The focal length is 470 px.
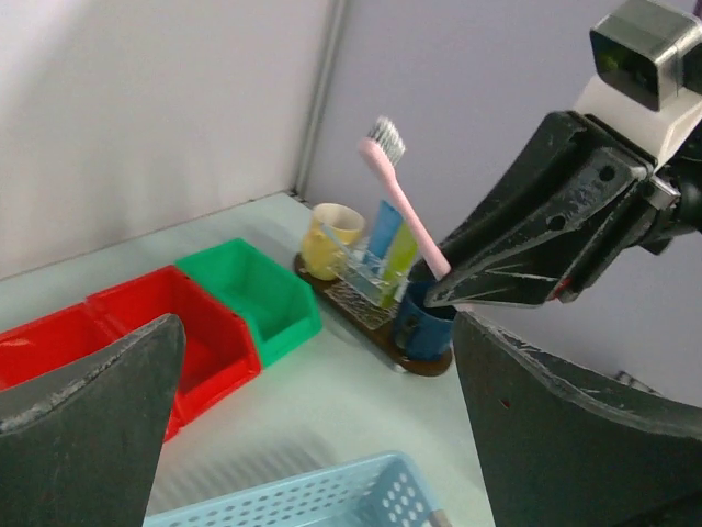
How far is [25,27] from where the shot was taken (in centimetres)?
49.9

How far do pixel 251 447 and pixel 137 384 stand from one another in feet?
1.47

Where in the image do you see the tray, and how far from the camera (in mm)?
(369, 327), 686 mm

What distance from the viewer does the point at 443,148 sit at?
2.830 feet

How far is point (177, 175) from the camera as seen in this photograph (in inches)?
30.82

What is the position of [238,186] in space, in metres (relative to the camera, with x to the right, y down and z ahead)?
(-0.223, -0.153, 0.920)

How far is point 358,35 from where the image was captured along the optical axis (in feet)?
2.89

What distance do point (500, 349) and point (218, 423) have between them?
0.48m

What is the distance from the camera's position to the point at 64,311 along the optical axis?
19.38 inches

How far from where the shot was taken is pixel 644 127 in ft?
0.81

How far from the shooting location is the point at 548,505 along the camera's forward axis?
88 millimetres

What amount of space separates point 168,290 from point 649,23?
557mm

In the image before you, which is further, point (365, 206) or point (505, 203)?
point (365, 206)

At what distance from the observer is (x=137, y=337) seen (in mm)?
113

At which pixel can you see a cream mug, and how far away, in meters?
[335,236], 0.690 meters

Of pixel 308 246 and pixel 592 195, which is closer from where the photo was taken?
pixel 592 195

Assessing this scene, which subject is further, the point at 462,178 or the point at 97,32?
the point at 462,178

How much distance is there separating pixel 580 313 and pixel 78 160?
0.82m

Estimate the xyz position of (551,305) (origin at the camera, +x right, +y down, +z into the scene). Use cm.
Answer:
(34.7, 7.3, 84.3)

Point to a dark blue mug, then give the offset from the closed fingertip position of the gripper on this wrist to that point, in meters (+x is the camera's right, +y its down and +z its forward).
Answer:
[423,325], offset (0.105, 0.061, 0.472)
